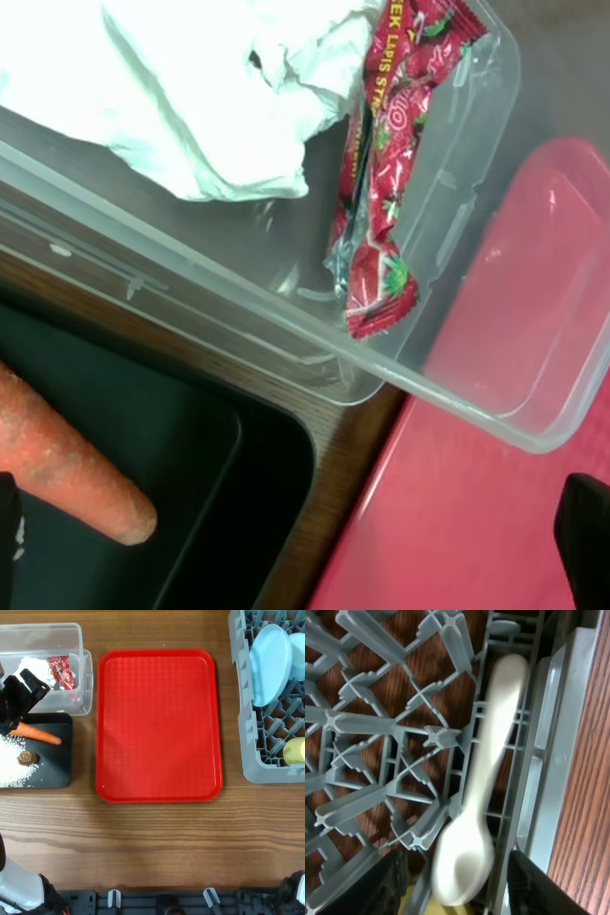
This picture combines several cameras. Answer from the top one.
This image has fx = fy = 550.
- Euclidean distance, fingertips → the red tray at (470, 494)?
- around 241 millimeters
